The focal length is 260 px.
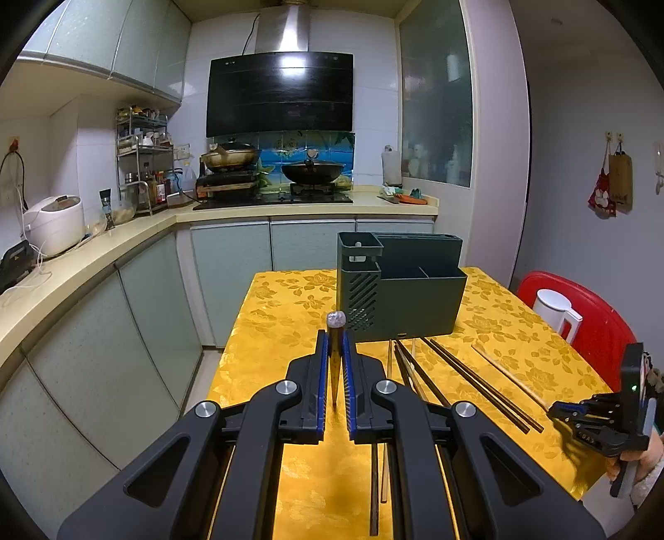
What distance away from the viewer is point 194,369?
1109 mm

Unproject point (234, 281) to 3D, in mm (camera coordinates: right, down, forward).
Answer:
(-447, 28, 1123)

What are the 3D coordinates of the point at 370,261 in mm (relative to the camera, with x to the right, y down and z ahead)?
(56, -21, 359)

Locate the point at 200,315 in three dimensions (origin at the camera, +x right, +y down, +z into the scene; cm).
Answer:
(-67.3, 20.3, 118.0)

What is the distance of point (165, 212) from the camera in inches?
41.95

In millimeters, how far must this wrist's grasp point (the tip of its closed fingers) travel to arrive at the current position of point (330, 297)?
419

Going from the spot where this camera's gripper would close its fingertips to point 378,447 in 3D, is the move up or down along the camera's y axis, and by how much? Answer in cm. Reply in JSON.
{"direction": "down", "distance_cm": 15.4}

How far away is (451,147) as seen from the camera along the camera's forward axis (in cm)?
92.5

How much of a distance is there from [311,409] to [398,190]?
1543 mm

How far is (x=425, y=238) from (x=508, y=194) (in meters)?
0.763

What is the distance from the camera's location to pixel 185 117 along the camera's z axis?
120.4 centimetres

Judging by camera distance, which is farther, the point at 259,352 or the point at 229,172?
the point at 229,172

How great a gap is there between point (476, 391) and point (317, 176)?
1.116m

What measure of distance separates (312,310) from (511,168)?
952mm

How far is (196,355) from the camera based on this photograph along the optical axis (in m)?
1.164

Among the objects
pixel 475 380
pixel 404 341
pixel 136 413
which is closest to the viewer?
pixel 475 380

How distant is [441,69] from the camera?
82.6 centimetres

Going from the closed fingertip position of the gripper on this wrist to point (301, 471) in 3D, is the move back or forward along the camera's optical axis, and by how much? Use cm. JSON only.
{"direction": "forward", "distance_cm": 7.5}

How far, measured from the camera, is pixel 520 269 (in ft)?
6.411

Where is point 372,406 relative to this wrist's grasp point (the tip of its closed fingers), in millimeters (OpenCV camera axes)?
(12, 4, -62)

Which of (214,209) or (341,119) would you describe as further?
(341,119)

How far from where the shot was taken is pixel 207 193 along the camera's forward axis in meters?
1.314

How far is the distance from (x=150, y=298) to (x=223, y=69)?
130.2 cm

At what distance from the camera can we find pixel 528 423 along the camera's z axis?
222 mm

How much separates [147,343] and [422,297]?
884 millimetres

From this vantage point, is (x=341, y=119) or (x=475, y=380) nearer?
(x=475, y=380)

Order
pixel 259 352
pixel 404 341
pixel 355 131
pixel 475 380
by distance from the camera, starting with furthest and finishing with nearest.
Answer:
1. pixel 355 131
2. pixel 404 341
3. pixel 259 352
4. pixel 475 380
